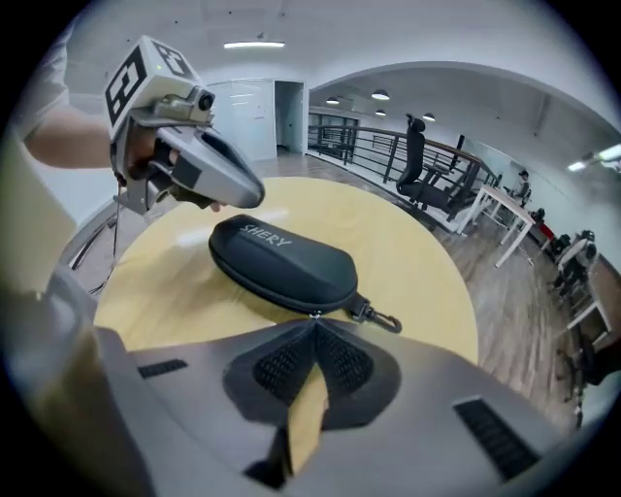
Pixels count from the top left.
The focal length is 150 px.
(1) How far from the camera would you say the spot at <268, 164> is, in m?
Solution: 3.45 metres
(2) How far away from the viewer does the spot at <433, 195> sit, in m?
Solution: 1.20 metres
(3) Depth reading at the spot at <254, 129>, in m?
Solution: 3.35 metres
